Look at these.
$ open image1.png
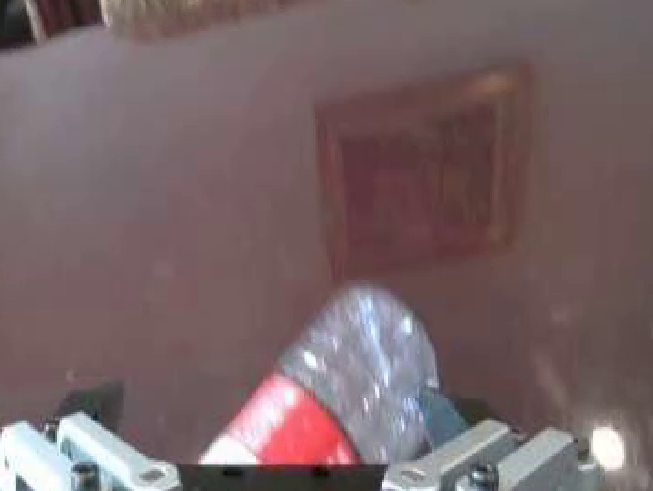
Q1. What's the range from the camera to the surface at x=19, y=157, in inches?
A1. roughly 22.1 inches

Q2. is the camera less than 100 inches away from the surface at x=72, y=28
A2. yes

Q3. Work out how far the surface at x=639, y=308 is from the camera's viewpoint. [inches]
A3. roughly 15.0 inches

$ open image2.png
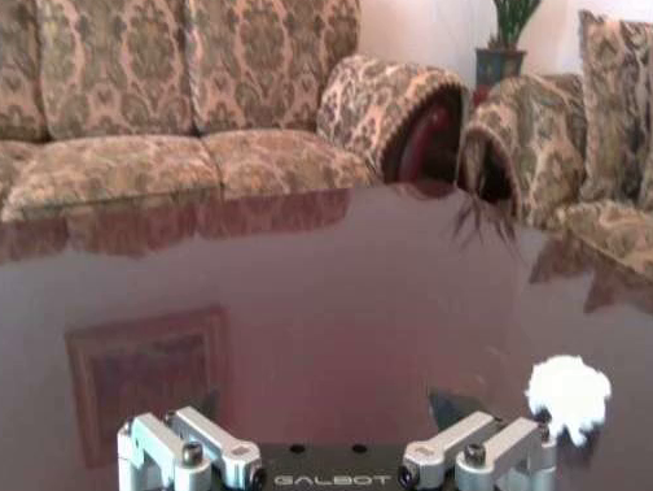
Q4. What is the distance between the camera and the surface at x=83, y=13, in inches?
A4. roughly 61.3 inches

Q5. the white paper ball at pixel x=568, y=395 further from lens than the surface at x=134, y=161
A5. no

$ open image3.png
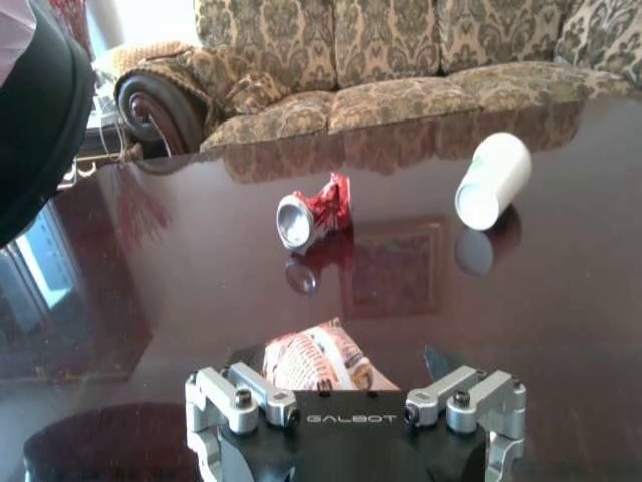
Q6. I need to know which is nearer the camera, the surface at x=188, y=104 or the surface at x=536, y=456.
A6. the surface at x=536, y=456

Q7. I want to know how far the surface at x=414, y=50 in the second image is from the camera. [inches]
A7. roughly 98.0 inches

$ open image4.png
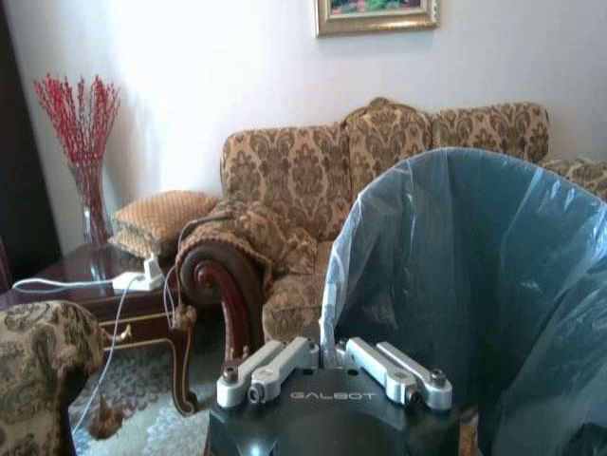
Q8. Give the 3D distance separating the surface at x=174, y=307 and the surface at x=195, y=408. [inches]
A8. roughly 17.2 inches

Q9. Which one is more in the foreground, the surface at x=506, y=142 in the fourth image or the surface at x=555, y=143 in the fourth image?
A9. the surface at x=506, y=142 in the fourth image

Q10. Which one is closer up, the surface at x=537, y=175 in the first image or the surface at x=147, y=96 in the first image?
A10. the surface at x=537, y=175 in the first image

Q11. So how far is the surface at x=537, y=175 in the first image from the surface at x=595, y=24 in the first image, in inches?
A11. roughly 8.0 inches

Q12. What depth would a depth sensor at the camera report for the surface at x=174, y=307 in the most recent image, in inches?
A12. roughly 53.0 inches

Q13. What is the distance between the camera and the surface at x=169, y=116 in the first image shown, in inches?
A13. roughly 22.9 inches

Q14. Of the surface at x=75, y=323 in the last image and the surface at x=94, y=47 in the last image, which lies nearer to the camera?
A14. the surface at x=75, y=323 in the last image

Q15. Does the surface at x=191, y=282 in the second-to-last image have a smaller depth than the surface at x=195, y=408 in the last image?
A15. yes

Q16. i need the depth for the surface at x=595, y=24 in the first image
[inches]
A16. roughly 23.6 inches

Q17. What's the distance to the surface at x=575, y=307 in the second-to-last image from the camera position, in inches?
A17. roughly 13.8 inches

